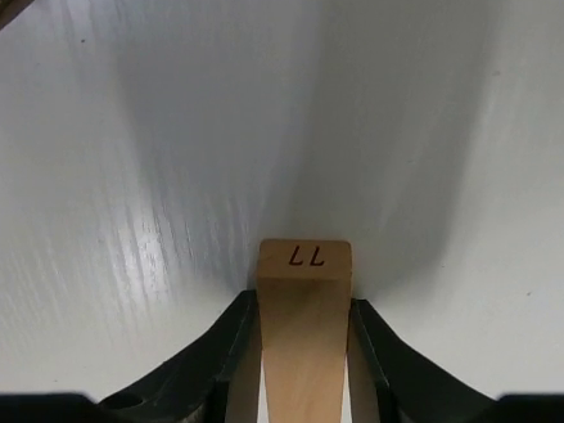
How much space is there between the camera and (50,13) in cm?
10.0

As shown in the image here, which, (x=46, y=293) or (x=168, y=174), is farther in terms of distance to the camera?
(x=46, y=293)

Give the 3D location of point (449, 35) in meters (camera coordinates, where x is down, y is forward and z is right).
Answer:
(-0.034, 0.097, 0.032)

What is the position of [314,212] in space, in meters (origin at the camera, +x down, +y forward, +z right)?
(0.000, 0.127, 0.008)

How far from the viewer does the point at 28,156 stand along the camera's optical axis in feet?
0.400

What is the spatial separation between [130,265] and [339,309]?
5.9 cm

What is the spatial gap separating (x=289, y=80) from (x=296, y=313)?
6.1 centimetres

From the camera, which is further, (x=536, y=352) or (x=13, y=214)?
(x=536, y=352)

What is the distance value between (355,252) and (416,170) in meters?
0.030

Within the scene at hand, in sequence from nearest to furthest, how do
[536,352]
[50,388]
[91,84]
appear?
1. [91,84]
2. [536,352]
3. [50,388]

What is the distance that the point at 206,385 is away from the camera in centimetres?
8.0

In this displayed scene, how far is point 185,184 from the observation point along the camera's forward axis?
0.407 feet

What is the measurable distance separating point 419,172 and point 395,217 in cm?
1.4

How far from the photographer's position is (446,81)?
103 millimetres

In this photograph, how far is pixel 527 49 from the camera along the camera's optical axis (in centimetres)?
9.7

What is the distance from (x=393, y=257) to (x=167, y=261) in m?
0.062

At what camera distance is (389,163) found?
11.6 centimetres

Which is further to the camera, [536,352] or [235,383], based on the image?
[536,352]

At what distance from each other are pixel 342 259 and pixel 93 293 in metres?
0.076

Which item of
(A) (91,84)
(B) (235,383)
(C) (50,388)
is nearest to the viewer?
(B) (235,383)

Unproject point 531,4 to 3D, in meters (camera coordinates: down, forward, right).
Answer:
(-0.038, 0.092, 0.046)

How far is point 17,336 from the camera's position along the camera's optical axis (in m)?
0.168

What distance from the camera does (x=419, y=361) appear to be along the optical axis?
0.293 feet
